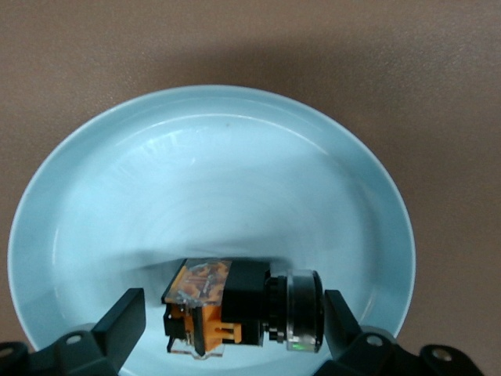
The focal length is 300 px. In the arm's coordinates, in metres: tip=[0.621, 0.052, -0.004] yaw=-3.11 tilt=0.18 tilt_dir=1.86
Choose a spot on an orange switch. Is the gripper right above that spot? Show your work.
Orange switch: pixel (243, 305)
Spot straight below the gripper: (234, 303)
Error right in the image ~ 0.006 m
Error up in the image ~ 0.025 m
Image right, in the arm's axes = (cos(yaw), sin(yaw)) = (cos(-3.11), sin(-3.11)) = (-1.000, -0.032)
Image up, in the arm's axes = (-sin(yaw), cos(yaw)) = (0.032, -1.000)
Move = error right * image right + error up * image up = 0.006 * (-1.000, -0.032) + 0.025 * (0.032, -1.000) = (-0.005, -0.025) m
New position = tip + move = (0.621, 0.052) + (-0.005, -0.025) = (0.616, 0.027) m
Length of the move = sqrt((-0.005)**2 + (-0.025)**2) = 0.025 m
Lined up (within 0.02 m)? 0.025 >= 0.02, so no
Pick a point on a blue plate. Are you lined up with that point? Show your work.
Blue plate: pixel (94, 188)
Spot straight below the gripper: (234, 303)
Error right in the image ~ -0.060 m
Error up in the image ~ 0.070 m
Image right, in the arm's axes = (cos(yaw), sin(yaw)) = (cos(-3.11), sin(-3.11)) = (-1.000, -0.032)
Image up, in the arm's axes = (-sin(yaw), cos(yaw)) = (0.032, -1.000)
Move = error right * image right + error up * image up = -0.060 * (-1.000, -0.032) + 0.070 * (0.032, -1.000) = (0.062, -0.068) m
New position = tip + move = (0.621, 0.052) + (0.062, -0.068) = (0.683, -0.016) m
Length of the move = sqrt(0.062**2 + (-0.068)**2) = 0.092 m
Lined up (within 0.02 m)? 0.092 >= 0.02, so no
